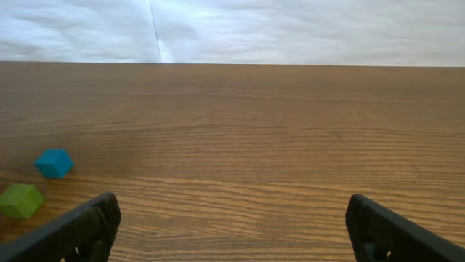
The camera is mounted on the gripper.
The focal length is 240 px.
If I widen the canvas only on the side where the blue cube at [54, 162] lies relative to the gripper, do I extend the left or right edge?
left

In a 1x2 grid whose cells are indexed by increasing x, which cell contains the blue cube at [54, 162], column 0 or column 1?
column 0

